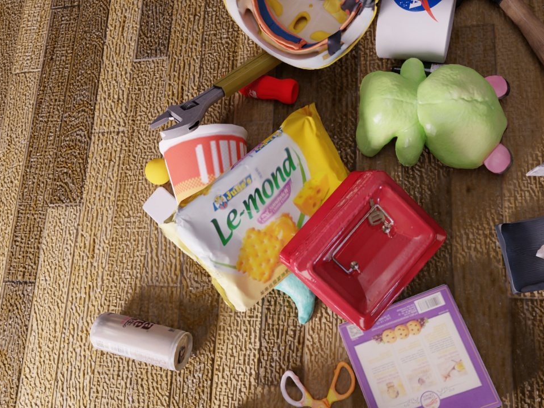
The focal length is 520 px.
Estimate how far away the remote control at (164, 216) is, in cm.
77.2
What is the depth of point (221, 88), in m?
0.717
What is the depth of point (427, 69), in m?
0.706
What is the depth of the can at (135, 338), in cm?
72.2
